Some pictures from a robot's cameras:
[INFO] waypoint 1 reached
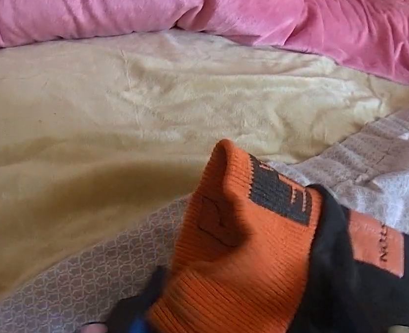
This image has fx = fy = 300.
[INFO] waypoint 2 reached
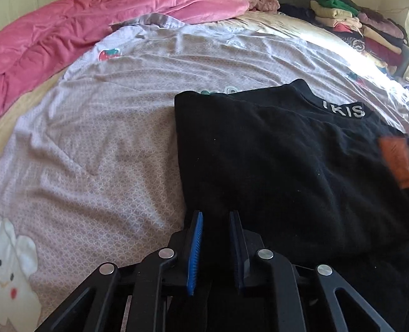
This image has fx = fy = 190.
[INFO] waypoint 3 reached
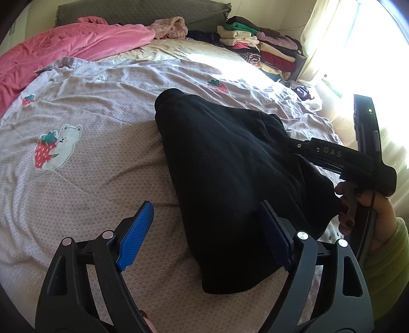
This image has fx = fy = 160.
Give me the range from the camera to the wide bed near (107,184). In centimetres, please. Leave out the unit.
15.0
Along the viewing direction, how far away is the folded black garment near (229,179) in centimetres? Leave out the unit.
12.7
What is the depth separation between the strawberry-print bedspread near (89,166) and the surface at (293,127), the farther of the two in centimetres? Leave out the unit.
18.3
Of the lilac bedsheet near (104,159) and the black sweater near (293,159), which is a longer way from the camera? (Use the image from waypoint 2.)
lilac bedsheet
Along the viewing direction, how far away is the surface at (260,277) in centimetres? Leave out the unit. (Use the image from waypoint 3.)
8.9
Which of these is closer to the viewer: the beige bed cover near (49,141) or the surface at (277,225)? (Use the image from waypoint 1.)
surface at (277,225)
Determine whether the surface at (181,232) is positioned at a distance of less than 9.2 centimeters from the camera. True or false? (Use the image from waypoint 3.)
False.
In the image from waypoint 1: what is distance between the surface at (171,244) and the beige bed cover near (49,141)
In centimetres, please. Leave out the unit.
9.9
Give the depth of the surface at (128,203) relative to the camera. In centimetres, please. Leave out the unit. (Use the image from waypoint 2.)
13.2
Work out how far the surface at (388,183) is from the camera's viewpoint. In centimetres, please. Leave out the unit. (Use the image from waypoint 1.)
18.8
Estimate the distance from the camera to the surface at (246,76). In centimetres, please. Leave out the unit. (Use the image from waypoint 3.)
59.9
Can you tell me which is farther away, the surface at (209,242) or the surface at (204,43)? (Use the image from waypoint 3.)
surface at (204,43)
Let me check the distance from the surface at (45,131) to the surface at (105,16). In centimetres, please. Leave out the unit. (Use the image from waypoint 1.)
13.8
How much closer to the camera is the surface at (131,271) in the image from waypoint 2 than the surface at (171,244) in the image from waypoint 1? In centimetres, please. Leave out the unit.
6.1
